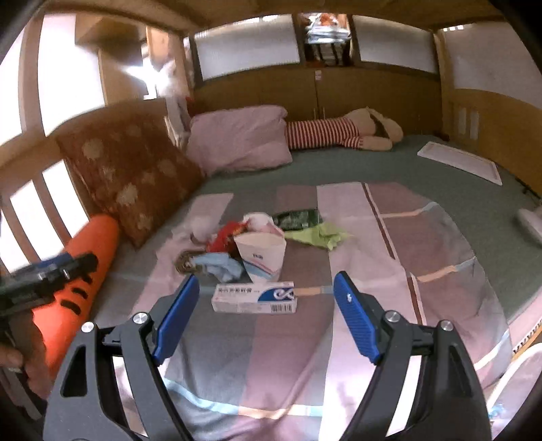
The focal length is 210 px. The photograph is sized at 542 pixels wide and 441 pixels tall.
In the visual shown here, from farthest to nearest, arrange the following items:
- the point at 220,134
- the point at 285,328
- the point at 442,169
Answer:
the point at 220,134 → the point at 442,169 → the point at 285,328

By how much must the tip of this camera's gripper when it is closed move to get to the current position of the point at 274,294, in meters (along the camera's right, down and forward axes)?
(0.008, 0.079, 0.185)

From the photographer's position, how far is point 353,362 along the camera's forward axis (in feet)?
0.699

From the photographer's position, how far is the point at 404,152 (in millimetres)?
835

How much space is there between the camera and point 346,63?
1.132 meters

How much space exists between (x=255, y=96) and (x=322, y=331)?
4.493ft

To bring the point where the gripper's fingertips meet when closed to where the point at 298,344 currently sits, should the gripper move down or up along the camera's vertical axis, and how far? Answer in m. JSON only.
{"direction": "down", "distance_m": 0.137}

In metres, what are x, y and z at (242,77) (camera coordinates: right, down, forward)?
(-0.176, -0.948, 1.142)

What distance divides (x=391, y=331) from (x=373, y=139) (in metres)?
1.064

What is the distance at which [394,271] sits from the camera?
0.314 m

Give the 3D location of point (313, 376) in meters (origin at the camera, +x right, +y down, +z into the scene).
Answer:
(0.058, 0.200, 0.209)

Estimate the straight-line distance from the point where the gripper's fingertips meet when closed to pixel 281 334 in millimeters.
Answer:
195

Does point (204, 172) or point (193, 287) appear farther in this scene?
point (204, 172)

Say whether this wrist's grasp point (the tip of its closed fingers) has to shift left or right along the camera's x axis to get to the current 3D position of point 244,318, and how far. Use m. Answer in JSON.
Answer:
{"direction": "left", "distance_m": 0.040}

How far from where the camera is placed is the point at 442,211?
395 millimetres

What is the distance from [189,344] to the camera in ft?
0.885

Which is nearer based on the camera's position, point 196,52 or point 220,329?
point 220,329

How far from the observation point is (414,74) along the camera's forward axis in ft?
3.119

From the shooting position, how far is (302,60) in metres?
1.101

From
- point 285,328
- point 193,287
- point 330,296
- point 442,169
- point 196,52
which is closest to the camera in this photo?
point 193,287

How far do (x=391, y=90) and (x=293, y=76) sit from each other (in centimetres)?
69.6

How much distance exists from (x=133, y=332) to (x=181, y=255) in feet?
1.389

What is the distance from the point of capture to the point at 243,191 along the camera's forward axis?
70.1 centimetres

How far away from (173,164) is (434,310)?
32.20 inches

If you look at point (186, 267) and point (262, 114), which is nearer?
point (186, 267)

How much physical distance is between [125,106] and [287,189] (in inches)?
28.89

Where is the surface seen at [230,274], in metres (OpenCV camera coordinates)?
(-0.070, 0.097, 0.365)
